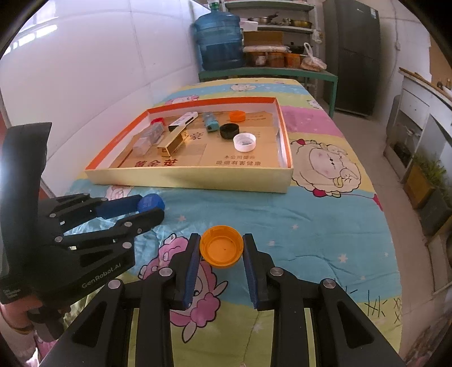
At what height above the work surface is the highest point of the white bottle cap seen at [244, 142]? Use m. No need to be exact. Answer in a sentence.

Its top is 0.02 metres up.

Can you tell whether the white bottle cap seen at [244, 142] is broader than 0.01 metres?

yep

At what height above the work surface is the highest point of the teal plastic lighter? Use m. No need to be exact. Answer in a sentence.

It reaches 0.02 metres.

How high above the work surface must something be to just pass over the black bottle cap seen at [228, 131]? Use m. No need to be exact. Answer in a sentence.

Its top is 0.02 metres up.

